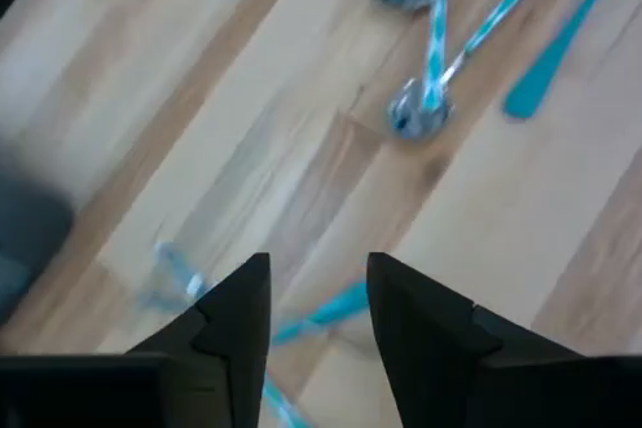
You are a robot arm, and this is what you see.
From the teal-and-white handle @ (434, 65), is the gripper toward the right or left edge of the image?
(1) right (2) left
2
Right or left — which way should the gripper go to back away from the teal handle @ (526, 97)?
(1) left (2) right
1
Based on this camera view, which vertical direction (up or down) moves the gripper away from the teal handle @ (526, 97)?
(1) up (2) down
2
Quick one: down or up in the image to get the gripper lined up with the teal-and-white handle @ (434, 65)?
(1) up (2) down
1
